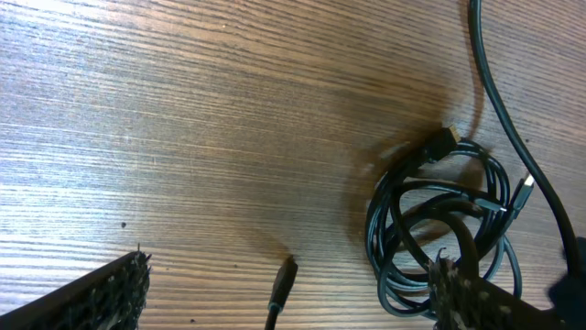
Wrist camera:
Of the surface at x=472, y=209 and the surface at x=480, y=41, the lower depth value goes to the surface at x=480, y=41.
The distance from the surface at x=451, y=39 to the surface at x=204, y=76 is 14.4 centimetres.
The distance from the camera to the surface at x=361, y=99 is 17.8 centimetres.
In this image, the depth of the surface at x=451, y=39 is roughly 17.4 centimetres.
